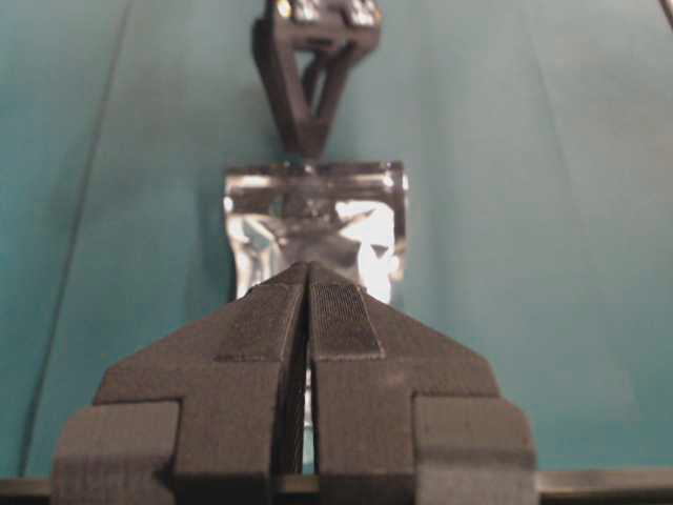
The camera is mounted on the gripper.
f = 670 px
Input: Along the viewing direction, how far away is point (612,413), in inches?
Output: 14.7 inches or so.
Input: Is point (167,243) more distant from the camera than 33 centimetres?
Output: Yes.
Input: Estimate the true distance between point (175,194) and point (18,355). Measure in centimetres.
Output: The distance is about 14.2 centimetres.
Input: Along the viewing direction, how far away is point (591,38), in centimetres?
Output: It's roughly 56.2 centimetres from the lens.
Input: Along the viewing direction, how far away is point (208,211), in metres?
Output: Around 0.447 metres.
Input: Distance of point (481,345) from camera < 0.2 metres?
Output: No.
